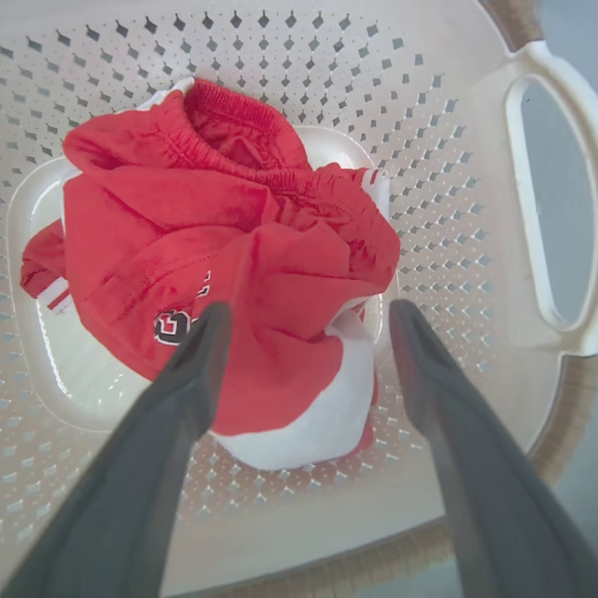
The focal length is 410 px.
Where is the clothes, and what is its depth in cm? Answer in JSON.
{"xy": [223, 225], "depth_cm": 21.2}
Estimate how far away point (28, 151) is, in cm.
24.0
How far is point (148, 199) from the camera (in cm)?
20.3
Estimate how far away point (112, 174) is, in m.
0.200
